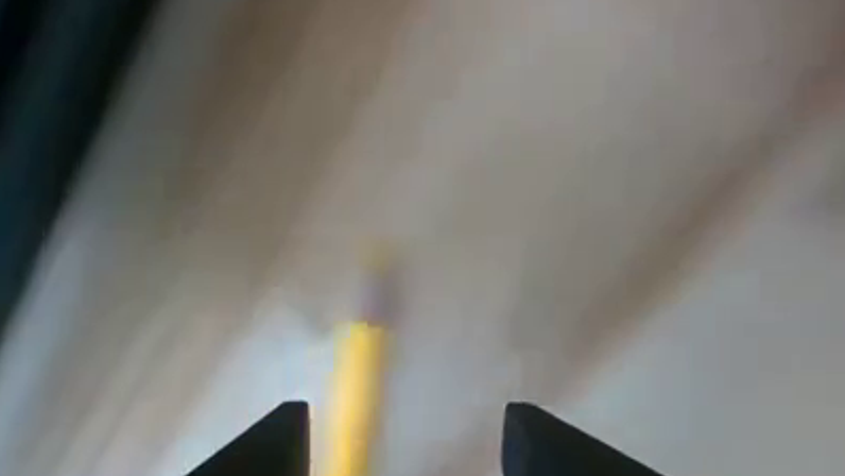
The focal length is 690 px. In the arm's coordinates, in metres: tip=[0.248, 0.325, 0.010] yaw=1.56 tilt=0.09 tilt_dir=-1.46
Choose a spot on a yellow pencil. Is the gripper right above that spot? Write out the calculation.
Yellow pencil: at (361, 336)
Spot straight below the gripper: (419, 386)
Offset right in the picture ≈ -0.011 m
Offset up in the picture ≈ 0.009 m
Picture right, in the arm's axes = (cos(yaw), sin(yaw)) = (cos(1.56), sin(1.56)) = (0.011, 1.000)
Picture up, in the arm's axes = (-sin(yaw), cos(yaw)) = (-1.000, 0.011)
Move = offset right × picture right + offset up × picture up = -0.011 × (0.011, 1.000) + 0.009 × (-1.000, 0.011) = (-0.009, -0.011) m
Goal = tip + move = (0.248, 0.325) + (-0.009, -0.011) = (0.239, 0.314) m
Distance to move = √((-0.009)² + (-0.011)²) = 0.014 m
Lined up (within 0.02 m)? 0.014 < 0.02, so yes
